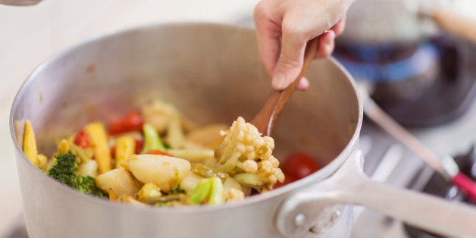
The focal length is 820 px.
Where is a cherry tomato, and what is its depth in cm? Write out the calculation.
Position in the image: (299, 165)
Edges: (283, 167), (317, 164)
Apparent size = sqrt((317 - 283)^2 + (167 - 164)^2) = 34 px
Actual size: about 2.9 cm
Depth = focal length * actual size / apparent size = 820 * 2.9 / 34 = 69.9 cm
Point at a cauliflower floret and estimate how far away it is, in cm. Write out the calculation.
Position in the image: (248, 156)
Edges: (224, 131), (273, 184)
Apparent size = sqrt((273 - 224)^2 + (184 - 131)^2) = 72 px
Actual size: about 4.8 cm
Depth = focal length * actual size / apparent size = 820 * 4.8 / 72 = 54.7 cm
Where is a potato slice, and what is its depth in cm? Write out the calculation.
Position in the image: (159, 170)
Edges: (129, 165), (188, 173)
Apparent size = sqrt((188 - 129)^2 + (173 - 165)^2) = 60 px
Actual size: about 3.9 cm
Depth = focal length * actual size / apparent size = 820 * 3.9 / 60 = 53.3 cm
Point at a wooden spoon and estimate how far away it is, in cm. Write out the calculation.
Position in the image: (282, 95)
Edges: (258, 130), (318, 39)
Apparent size = sqrt((318 - 258)^2 + (130 - 39)^2) = 109 px
Actual size: about 8.0 cm
Depth = focal length * actual size / apparent size = 820 * 8.0 / 109 = 60.2 cm
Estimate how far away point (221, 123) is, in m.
0.733
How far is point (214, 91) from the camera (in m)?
0.716
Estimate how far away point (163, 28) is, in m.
0.677
